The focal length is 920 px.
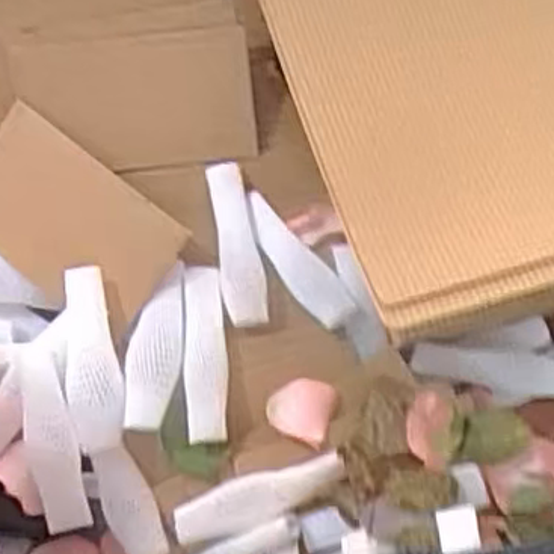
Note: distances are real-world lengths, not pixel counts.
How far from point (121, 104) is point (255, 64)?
0.090m

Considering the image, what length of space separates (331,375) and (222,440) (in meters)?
0.069

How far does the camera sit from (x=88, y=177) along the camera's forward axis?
54.3 cm

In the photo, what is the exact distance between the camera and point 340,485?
19.40 inches

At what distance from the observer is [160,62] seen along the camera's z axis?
55.4cm

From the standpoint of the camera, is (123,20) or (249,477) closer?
(249,477)

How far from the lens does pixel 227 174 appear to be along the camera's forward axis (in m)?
0.554

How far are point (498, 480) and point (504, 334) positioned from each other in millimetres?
85

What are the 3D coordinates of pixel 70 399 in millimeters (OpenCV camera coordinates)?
(-111, 66, 510)

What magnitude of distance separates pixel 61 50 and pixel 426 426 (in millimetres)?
304

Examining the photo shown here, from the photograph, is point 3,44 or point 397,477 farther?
point 3,44

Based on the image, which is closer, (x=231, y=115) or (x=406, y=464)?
(x=406, y=464)

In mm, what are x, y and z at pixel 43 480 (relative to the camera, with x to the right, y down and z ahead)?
(-123, 107, 503)

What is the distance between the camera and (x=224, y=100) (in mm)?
554

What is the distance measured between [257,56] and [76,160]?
0.133 meters

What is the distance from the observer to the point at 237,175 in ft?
1.825

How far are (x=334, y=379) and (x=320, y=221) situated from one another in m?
0.093

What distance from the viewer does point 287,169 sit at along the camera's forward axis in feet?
1.820

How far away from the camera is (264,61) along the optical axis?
0.582m

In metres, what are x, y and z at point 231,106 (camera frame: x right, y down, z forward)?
(-0.027, -0.103, 0.555)

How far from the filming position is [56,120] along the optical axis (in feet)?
1.828
